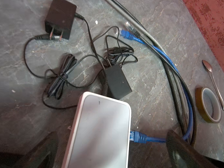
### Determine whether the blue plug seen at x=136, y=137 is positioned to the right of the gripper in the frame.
Yes

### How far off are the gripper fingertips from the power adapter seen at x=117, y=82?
About 9 cm

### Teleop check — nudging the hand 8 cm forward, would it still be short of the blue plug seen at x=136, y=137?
No

